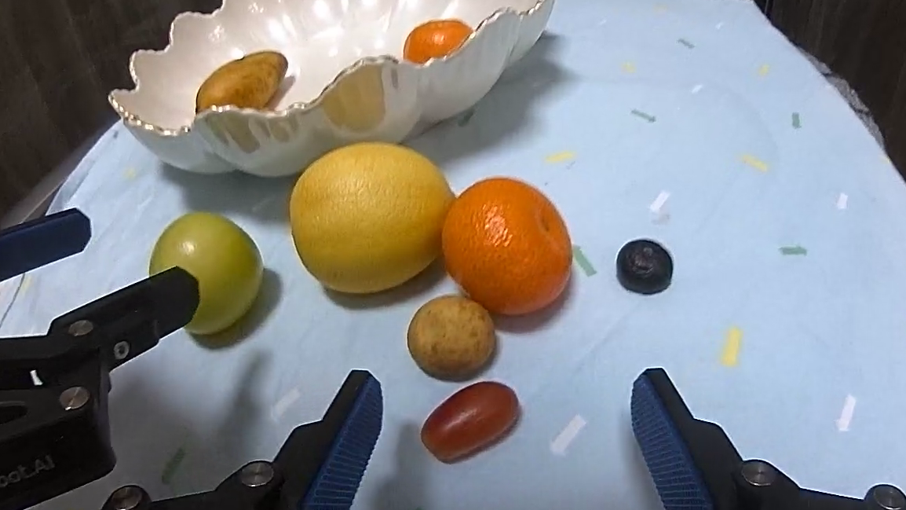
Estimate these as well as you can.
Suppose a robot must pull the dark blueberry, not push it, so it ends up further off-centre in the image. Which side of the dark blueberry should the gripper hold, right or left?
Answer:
Right
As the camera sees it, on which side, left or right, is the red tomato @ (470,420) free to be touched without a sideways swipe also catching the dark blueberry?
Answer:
Left
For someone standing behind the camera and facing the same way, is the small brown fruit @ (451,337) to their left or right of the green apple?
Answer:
Right
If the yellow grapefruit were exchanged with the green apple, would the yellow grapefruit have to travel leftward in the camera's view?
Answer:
Yes
